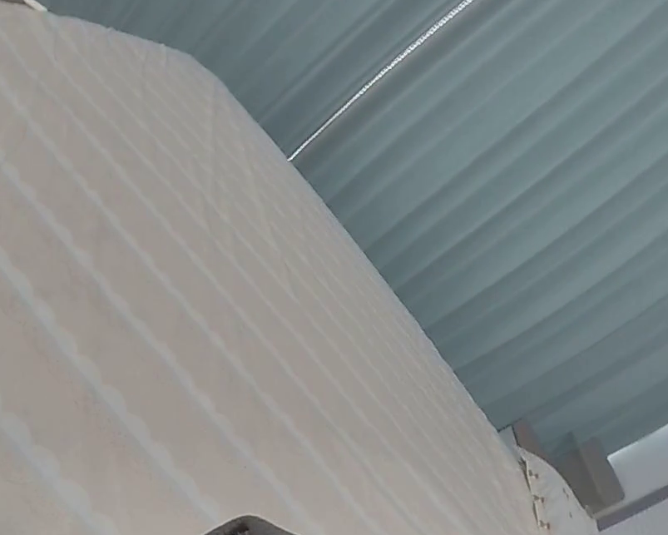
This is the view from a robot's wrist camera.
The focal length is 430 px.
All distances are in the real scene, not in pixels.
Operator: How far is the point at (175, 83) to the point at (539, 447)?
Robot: around 1.72 m
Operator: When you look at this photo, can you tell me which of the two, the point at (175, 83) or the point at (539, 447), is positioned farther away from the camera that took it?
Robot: the point at (539, 447)
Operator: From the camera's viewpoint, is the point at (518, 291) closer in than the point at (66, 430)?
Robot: no
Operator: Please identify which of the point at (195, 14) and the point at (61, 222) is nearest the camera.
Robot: the point at (61, 222)
